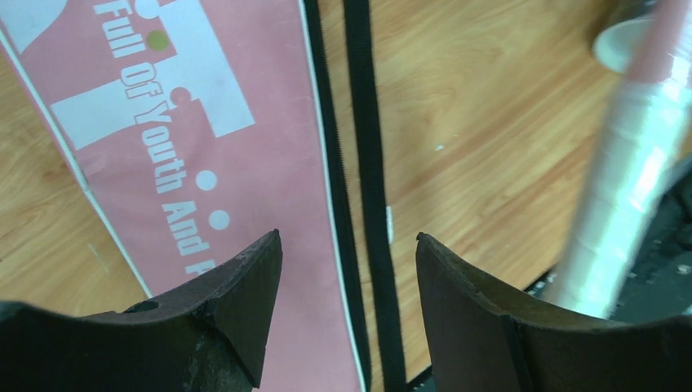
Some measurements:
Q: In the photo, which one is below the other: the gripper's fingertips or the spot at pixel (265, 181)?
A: the gripper's fingertips
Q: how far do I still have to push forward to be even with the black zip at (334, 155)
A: 0.086 metres
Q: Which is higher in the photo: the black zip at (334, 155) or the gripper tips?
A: the black zip at (334, 155)
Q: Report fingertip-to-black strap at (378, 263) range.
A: 0.117 metres
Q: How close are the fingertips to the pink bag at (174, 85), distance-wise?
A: 0.144 metres
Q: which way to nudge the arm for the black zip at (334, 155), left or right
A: left
